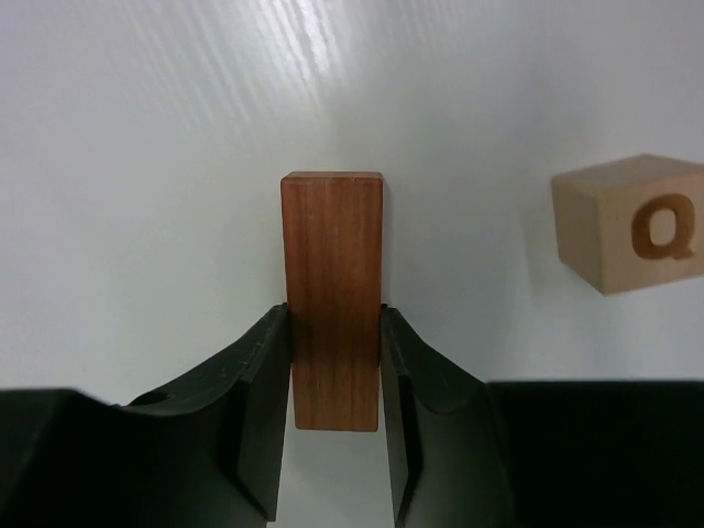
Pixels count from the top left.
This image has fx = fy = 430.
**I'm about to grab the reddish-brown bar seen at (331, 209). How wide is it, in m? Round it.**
Approximately 0.03 metres

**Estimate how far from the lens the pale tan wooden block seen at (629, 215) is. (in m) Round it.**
Approximately 0.11 metres

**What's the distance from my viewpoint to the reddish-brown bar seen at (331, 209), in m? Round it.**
Approximately 0.12 metres

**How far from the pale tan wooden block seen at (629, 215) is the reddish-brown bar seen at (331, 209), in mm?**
Approximately 78 millimetres

